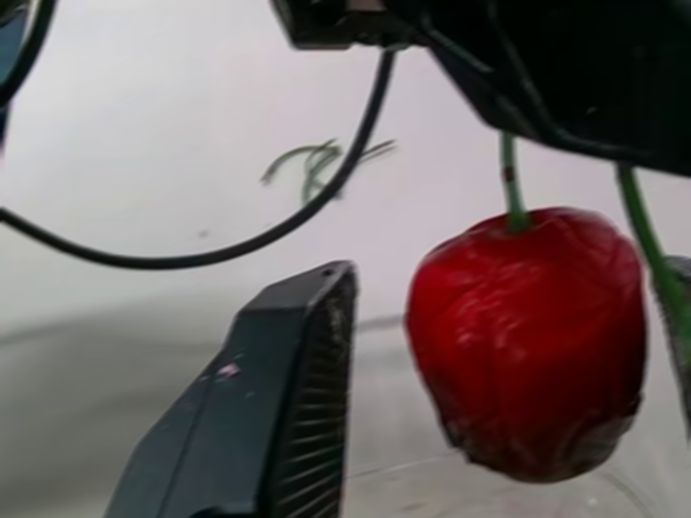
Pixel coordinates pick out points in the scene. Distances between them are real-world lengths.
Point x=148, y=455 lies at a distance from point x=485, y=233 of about 4.2 cm.
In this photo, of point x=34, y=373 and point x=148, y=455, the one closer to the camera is point x=148, y=455.
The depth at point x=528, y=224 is 8.2 cm.
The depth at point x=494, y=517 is 26.2 cm.
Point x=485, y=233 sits 8.3 cm from the camera.
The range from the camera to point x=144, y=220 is 37.4 cm.
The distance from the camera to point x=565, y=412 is 7.3 cm.
